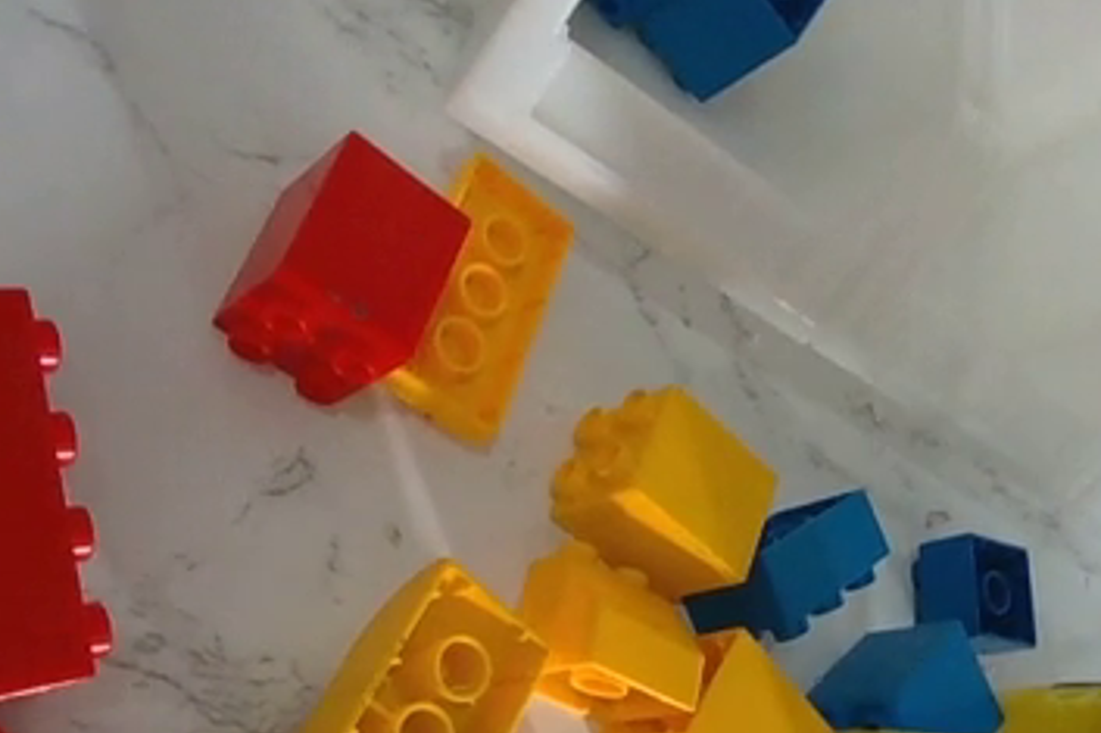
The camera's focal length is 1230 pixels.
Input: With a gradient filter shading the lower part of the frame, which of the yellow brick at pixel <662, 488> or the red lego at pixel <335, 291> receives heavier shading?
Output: The yellow brick.
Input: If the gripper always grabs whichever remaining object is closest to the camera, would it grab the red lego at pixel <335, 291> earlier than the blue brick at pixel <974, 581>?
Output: Yes.
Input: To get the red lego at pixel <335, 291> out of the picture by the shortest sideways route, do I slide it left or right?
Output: Left.
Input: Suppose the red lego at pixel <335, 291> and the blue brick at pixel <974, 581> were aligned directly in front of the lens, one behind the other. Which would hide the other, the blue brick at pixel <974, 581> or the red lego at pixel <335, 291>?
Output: The red lego.
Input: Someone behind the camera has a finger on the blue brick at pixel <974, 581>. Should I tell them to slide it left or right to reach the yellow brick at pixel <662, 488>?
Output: Left.
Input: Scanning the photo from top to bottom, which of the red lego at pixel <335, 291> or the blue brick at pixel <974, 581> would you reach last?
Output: The blue brick.
